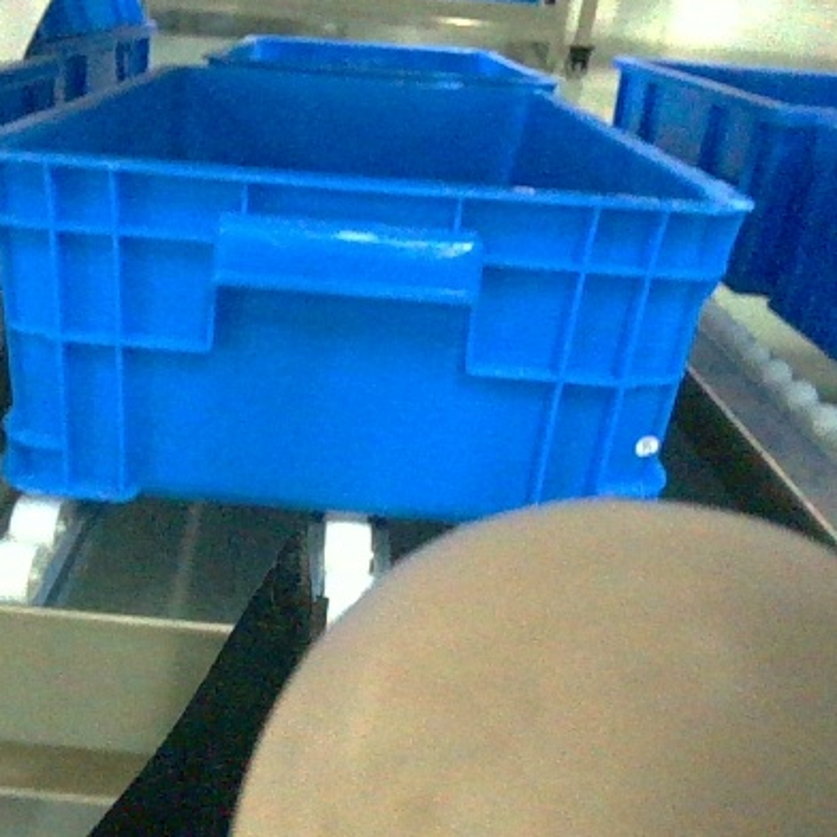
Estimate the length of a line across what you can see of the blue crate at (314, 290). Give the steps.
Actual size ≈ 29.3 cm
Edge pixels: (0, 273), (697, 312)
Apparent size = √((697 - 0)² + (312 - 273)²) = 698 px
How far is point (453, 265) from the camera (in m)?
0.328
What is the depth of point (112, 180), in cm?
33.7
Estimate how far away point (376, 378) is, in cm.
37.6
